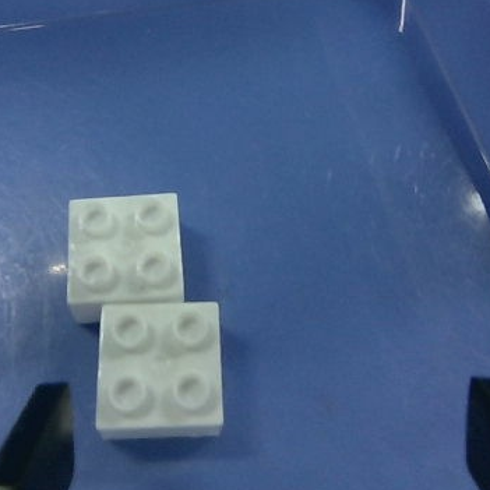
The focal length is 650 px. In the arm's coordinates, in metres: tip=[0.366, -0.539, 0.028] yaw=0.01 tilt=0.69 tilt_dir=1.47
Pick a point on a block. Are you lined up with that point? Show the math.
Block: at (161, 349)
Spot straight below the gripper: (253, 418)
Error right in the picture ≈ -0.026 m
Error up in the picture ≈ 0.013 m
Picture right, in the arm's axes = (cos(yaw), sin(yaw)) = (cos(0.01), sin(0.01)) = (1.000, 0.010)
Picture up, in the arm's axes = (-sin(yaw), cos(yaw)) = (-0.010, 1.000)
Move = error right × picture right + error up × picture up = -0.026 × (1.000, 0.010) + 0.013 × (-0.010, 1.000) = (-0.026, 0.013) m
New position = tip + move = (0.366, -0.539) + (-0.026, 0.013) = (0.340, -0.526) m
Length of the move = √((-0.026)² + 0.013²) = 0.029 m
Lined up (within 0.02 m)? 0.029 ≥ 0.02, so no
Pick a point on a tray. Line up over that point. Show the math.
Tray: at (418, 214)
Spot straight below the gripper: (253, 418)
Error right in the picture ≈ 0.059 m
Error up in the picture ≈ 0.063 m
Picture right, in the arm's axes = (cos(yaw), sin(yaw)) = (cos(0.01), sin(0.01)) = (1.000, 0.010)
Picture up, in the arm's axes = (-sin(yaw), cos(yaw)) = (-0.010, 1.000)
Move = error right × picture right + error up × picture up = 0.059 × (1.000, 0.010) + 0.063 × (-0.010, 1.000) = (0.058, 0.064) m
New position = tip + move = (0.366, -0.539) + (0.058, 0.064) = (0.424, -0.475) m
Length of the move = √(0.058² + 0.064²) = 0.086 m
Lined up before moving (within 0.02 m)? 0.086 ≥ 0.02, so no
